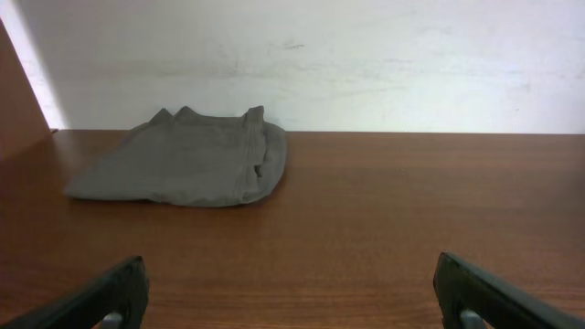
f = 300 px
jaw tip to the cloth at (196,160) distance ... 16.0 in
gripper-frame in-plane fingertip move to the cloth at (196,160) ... left: 6.1 in, down: 5.0 in
